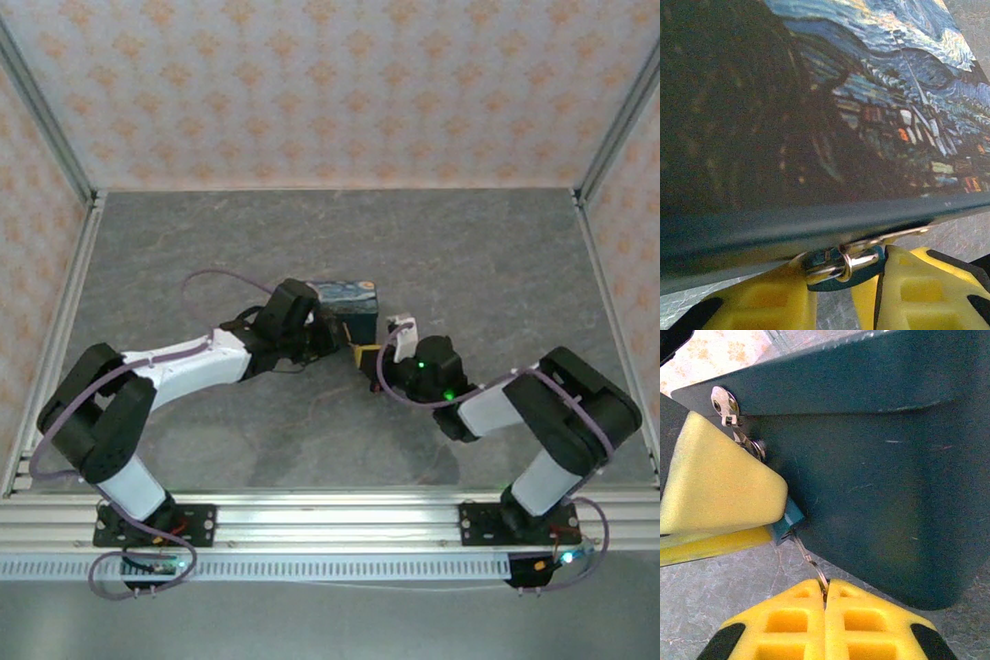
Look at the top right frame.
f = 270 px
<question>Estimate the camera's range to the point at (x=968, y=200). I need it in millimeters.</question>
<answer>68 mm</answer>
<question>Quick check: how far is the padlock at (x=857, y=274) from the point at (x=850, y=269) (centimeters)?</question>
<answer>0.9 cm</answer>
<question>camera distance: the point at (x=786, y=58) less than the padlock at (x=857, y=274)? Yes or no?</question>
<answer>yes</answer>
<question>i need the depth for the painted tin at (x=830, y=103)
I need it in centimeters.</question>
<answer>5.7 cm</answer>
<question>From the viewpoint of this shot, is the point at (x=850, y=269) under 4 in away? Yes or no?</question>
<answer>yes</answer>
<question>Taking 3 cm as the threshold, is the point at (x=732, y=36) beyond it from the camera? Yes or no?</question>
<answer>yes</answer>
